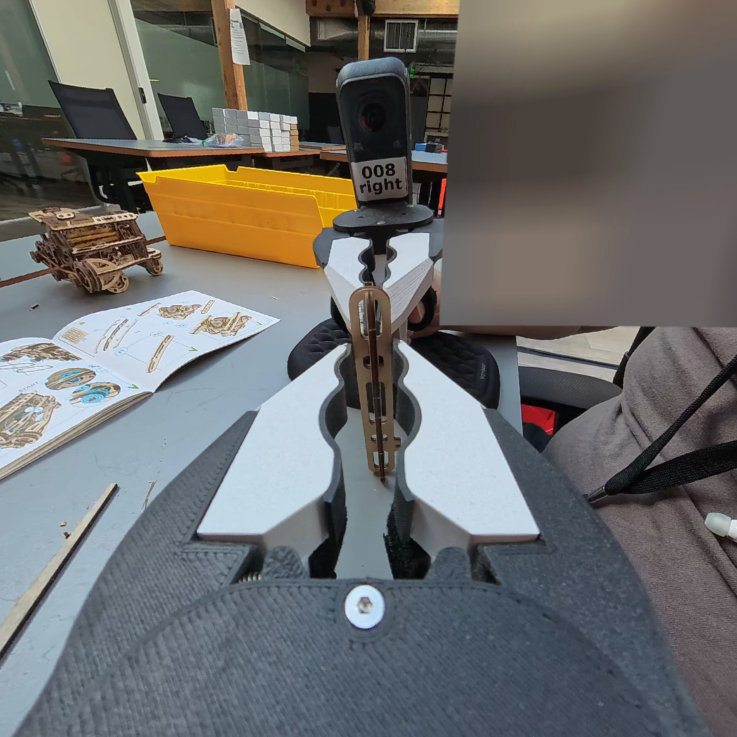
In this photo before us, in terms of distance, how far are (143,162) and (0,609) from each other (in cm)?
293.4

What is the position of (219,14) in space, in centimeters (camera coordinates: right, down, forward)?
(-155.4, -369.4, 359.5)

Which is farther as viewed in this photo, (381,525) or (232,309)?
(232,309)

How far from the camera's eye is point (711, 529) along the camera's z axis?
0.188 m

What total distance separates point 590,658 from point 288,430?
7.2cm

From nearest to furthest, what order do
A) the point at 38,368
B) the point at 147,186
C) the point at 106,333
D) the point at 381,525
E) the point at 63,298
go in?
1. the point at 381,525
2. the point at 38,368
3. the point at 106,333
4. the point at 63,298
5. the point at 147,186

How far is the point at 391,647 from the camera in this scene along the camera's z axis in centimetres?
4.5

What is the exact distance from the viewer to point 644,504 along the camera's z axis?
0.219 metres

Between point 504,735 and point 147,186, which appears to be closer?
point 504,735

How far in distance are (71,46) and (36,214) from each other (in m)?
5.191

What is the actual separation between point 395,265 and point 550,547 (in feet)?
0.495

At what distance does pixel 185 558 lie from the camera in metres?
0.060

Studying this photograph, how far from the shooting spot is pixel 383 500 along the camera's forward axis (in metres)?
0.197

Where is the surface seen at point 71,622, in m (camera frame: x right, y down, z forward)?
(-0.126, 0.108, 0.141)

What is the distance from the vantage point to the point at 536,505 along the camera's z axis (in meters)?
0.067

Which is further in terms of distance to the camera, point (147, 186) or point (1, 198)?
point (1, 198)

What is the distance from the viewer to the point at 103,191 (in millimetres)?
2348

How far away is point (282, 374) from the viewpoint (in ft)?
0.959

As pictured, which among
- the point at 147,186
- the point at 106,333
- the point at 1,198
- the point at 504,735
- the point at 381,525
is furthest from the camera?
the point at 1,198

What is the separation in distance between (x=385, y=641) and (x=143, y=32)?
20.898ft

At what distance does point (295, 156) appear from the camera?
3.259 meters

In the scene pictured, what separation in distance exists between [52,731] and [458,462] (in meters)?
0.075

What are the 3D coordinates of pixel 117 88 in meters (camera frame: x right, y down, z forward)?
(-2.900, -3.225, 3.976)
